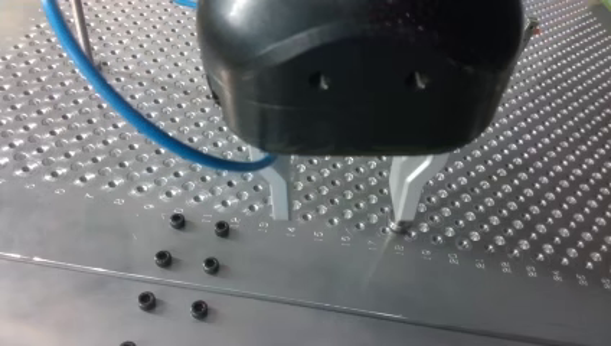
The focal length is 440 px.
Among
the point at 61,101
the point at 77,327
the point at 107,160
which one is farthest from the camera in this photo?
the point at 61,101

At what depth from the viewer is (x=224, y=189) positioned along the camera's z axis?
32.9 centimetres

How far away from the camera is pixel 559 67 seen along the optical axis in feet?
1.839

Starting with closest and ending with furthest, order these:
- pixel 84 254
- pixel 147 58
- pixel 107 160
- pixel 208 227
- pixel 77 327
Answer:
pixel 77 327 < pixel 84 254 < pixel 208 227 < pixel 107 160 < pixel 147 58

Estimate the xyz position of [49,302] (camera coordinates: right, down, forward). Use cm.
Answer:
(-14.8, 6.8, 25.1)

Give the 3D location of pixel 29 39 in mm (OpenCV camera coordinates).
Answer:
(-264, -135, 414)

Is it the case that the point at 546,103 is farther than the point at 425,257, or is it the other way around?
the point at 546,103

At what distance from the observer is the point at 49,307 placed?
249 millimetres

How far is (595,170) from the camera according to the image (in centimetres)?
42.3

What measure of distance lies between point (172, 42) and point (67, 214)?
0.756 feet

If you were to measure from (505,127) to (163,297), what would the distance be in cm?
36.4

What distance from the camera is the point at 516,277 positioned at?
32.0 centimetres

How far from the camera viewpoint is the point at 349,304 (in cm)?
28.2

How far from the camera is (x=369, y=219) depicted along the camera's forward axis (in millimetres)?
334

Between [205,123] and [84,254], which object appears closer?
[84,254]

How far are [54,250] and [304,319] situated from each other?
0.161 meters

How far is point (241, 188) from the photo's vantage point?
1.095 ft

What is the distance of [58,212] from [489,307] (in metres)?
0.295

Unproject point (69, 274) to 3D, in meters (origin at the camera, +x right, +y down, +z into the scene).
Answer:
(-0.144, 0.055, 0.264)

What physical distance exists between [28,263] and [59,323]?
4.8cm

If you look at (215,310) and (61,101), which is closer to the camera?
(215,310)

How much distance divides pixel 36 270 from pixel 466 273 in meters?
0.280

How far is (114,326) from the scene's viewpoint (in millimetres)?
248
